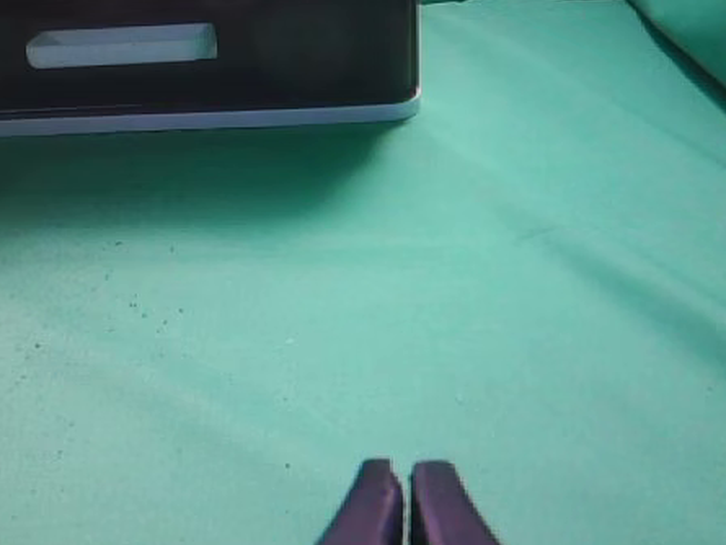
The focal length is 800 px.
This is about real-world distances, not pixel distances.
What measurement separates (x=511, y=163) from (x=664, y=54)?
0.611 ft

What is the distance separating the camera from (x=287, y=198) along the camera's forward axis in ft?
1.423

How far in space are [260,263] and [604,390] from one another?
0.565ft

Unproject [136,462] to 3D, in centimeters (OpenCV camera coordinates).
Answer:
(-8.3, 7.0, 29.9)

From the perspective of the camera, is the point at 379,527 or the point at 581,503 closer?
the point at 379,527

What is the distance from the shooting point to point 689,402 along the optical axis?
0.999 feet

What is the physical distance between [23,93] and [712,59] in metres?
0.427

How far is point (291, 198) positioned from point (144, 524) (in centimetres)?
20.3

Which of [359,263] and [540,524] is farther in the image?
[359,263]

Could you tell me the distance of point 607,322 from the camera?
0.343m

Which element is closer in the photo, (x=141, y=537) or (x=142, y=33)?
(x=141, y=537)

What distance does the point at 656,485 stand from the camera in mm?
277

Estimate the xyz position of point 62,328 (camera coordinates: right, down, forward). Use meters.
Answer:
(-0.131, 0.025, 0.360)

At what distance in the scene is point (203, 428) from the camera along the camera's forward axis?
31.0 cm

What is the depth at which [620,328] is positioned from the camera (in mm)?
340

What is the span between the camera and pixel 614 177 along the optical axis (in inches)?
17.07

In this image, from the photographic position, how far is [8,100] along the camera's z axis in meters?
0.485

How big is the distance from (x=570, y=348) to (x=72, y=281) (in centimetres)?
23.1

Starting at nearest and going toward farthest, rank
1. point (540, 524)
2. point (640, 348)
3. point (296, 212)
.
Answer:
1. point (540, 524)
2. point (640, 348)
3. point (296, 212)

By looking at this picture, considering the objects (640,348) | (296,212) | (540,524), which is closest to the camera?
(540,524)

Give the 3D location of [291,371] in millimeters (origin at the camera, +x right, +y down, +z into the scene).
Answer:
(-29, 41, 332)

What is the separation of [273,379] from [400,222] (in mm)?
121

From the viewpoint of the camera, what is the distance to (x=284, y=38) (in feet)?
1.504
